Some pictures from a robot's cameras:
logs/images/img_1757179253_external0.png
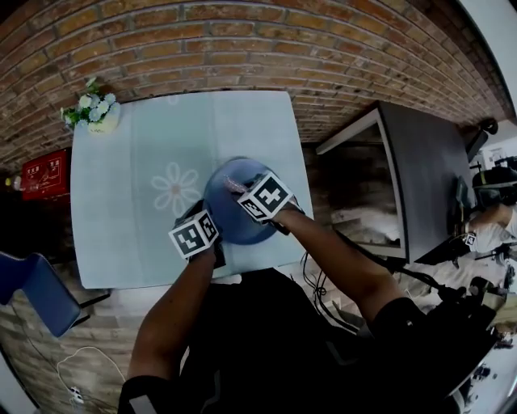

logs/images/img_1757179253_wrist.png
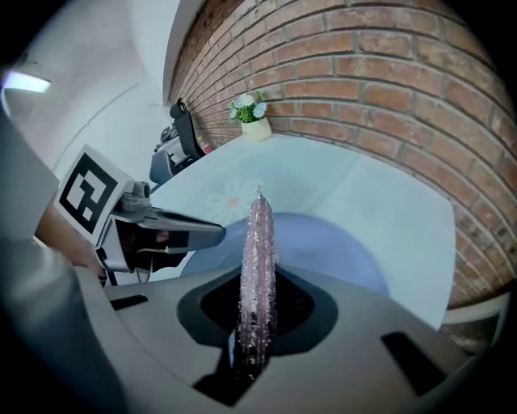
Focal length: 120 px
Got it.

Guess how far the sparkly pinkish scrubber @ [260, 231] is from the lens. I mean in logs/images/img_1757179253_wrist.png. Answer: 8.2cm
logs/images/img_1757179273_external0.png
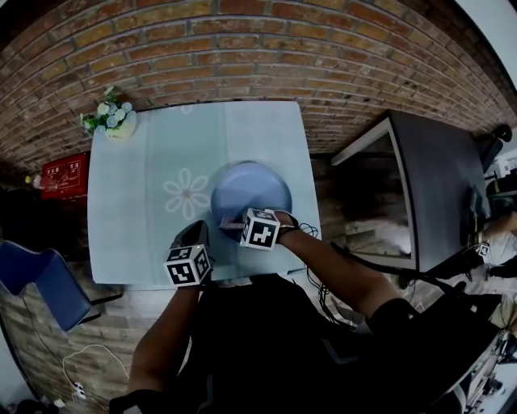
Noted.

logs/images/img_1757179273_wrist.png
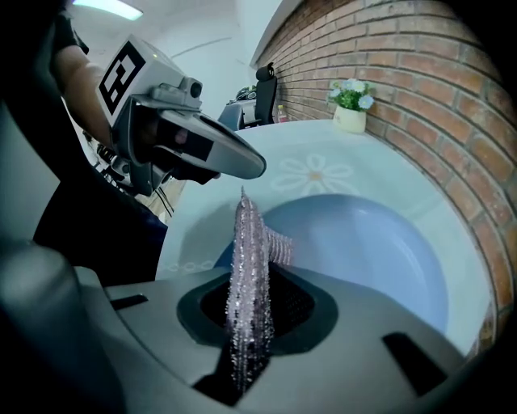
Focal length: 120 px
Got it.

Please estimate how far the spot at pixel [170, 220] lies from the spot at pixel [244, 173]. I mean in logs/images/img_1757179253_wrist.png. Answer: 23.4cm
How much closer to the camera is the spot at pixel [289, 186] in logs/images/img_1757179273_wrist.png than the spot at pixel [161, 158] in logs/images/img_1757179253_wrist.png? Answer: 61.0cm
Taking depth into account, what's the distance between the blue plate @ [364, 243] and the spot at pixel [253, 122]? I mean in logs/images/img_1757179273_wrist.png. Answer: 128.2cm
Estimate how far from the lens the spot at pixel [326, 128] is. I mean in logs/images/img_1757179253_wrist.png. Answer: 30.7cm
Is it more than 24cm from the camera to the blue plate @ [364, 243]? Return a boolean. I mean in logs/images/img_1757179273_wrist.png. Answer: false
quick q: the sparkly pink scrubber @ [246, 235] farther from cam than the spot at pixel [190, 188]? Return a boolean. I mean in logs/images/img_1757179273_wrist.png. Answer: false
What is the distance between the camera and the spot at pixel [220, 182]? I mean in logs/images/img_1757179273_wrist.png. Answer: 23.7cm
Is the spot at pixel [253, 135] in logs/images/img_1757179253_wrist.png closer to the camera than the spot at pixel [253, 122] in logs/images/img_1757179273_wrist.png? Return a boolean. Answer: true
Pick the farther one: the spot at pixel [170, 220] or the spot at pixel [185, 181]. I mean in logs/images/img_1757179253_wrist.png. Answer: the spot at pixel [185, 181]
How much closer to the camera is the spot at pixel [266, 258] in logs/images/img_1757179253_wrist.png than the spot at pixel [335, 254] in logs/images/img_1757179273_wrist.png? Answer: 4.6cm
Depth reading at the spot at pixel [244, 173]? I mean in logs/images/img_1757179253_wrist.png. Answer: 31.8cm
